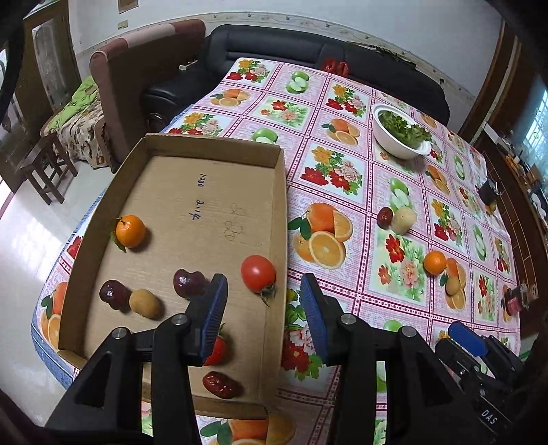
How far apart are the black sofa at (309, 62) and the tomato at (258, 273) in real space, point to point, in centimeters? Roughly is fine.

The distance is about 146cm.

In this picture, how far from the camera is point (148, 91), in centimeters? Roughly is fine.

Point (148, 91) sits about 97cm away.

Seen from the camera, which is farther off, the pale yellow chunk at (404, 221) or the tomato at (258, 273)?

The pale yellow chunk lies farther out.

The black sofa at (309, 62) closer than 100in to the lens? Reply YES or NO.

YES.

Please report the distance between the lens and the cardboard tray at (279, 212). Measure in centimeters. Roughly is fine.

The depth is 23cm.

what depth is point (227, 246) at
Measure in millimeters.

Roughly 222mm from the viewpoint.

